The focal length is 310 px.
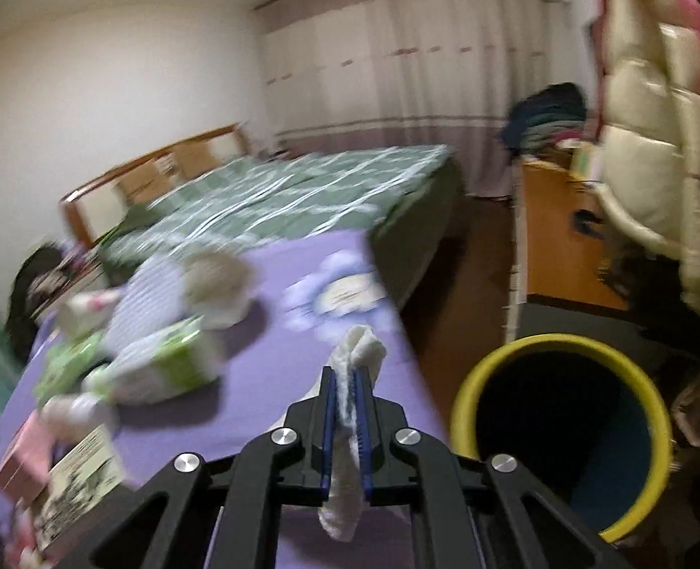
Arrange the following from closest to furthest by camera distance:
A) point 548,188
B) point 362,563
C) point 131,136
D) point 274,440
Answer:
1. point 274,440
2. point 362,563
3. point 548,188
4. point 131,136

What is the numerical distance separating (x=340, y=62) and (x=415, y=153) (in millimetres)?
1671

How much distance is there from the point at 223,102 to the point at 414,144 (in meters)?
1.956

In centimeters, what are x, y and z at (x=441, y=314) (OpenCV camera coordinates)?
(44.2, 14.3, 144.8)

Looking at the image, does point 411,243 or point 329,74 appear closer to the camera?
point 411,243

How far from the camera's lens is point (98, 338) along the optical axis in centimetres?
25.5

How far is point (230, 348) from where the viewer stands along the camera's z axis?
28.3 centimetres

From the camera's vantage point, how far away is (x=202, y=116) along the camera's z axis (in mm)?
2400

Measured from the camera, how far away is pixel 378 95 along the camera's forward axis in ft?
8.522

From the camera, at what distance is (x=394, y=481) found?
0.062m

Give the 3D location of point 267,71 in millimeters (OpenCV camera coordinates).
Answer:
(-934, -2479, 2878)

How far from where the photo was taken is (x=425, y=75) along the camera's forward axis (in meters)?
2.295

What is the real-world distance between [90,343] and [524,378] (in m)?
0.481

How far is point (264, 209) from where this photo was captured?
1.256 metres

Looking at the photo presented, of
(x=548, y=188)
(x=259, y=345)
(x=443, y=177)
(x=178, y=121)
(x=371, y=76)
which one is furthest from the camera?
(x=371, y=76)

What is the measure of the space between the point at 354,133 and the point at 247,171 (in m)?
1.197

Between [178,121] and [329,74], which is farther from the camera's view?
[329,74]

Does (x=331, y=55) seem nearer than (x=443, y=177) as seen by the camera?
No

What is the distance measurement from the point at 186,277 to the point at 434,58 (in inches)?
114.95

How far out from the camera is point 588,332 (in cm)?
49.4

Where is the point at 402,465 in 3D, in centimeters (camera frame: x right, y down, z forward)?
(1.4, 4.6, 6.8)

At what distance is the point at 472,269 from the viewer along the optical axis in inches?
68.80

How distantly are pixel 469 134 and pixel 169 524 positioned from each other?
115.27 inches
